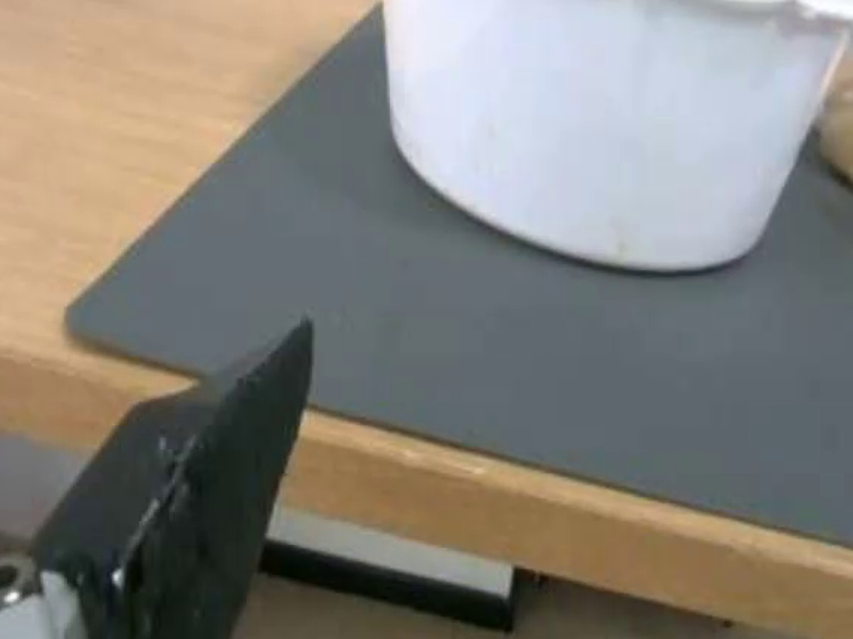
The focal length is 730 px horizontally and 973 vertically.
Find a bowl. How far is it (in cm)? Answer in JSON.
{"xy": [595, 81], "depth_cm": 26.3}
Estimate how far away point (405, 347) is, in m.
0.243
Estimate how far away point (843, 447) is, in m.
0.251
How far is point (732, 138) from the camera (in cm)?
28.2
